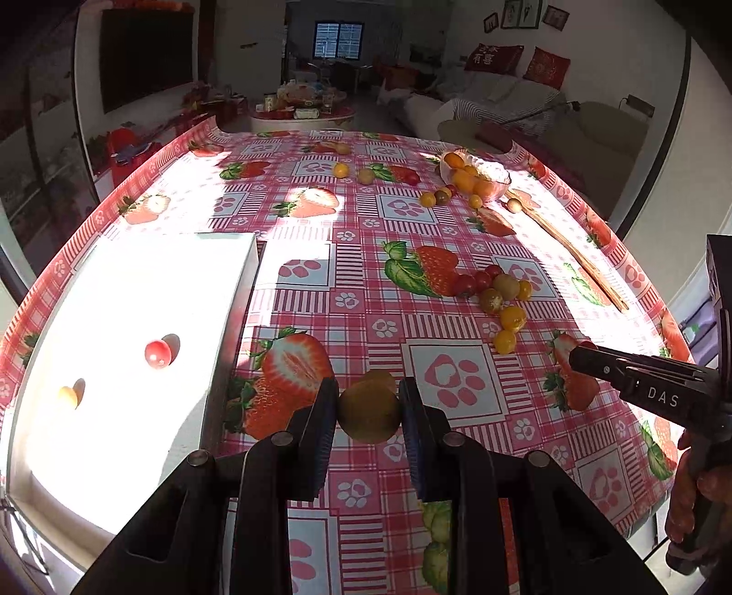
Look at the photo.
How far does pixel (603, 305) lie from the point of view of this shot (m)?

0.284 m

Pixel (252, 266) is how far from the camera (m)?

0.225 m

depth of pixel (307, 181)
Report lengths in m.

0.377 m

